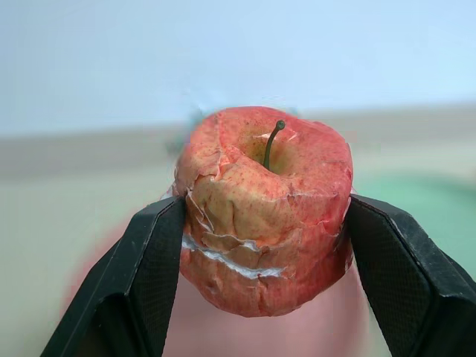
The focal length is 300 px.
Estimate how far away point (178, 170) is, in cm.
10.2
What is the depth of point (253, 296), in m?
0.09
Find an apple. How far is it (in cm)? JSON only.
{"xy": [266, 245], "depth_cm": 8.2}
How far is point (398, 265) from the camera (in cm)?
6.8
